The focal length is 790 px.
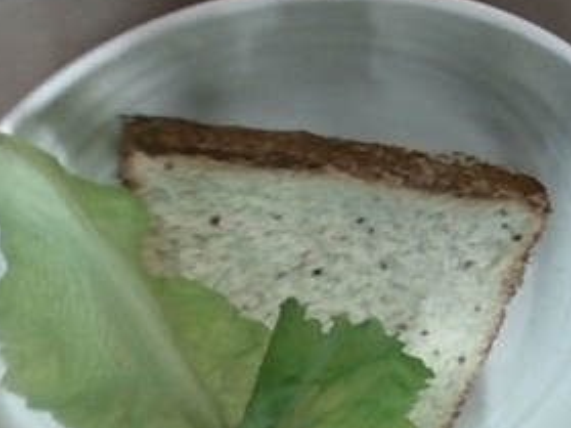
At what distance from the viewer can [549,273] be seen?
22.3 centimetres

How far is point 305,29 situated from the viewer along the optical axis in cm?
17.2

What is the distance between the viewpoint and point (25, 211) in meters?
0.151

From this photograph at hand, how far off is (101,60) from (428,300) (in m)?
0.107

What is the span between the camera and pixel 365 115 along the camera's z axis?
193mm

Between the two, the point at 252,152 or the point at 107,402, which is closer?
the point at 107,402

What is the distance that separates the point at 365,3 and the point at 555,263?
0.100 meters

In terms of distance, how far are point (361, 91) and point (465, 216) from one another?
42 millimetres

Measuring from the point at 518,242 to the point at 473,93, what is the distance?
4.3 cm

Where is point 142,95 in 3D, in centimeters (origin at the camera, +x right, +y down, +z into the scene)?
(-3.2, -2.7, 17.8)

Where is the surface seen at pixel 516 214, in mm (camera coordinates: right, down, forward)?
(59, 0, 202)

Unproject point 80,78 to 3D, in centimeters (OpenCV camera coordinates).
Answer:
(-4.2, -2.8, 16.4)

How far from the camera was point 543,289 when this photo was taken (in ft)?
0.740

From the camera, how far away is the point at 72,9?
7.12 inches

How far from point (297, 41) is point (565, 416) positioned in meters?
0.148

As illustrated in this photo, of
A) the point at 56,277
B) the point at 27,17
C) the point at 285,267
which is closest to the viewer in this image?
the point at 56,277

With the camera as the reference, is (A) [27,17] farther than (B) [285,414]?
Yes

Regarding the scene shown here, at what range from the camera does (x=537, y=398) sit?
24.4cm

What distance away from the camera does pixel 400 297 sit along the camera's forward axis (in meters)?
0.212

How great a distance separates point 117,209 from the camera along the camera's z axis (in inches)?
6.16

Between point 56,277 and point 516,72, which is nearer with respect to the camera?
point 56,277

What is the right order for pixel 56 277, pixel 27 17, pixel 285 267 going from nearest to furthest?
1. pixel 56 277
2. pixel 27 17
3. pixel 285 267

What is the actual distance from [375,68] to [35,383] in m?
0.101
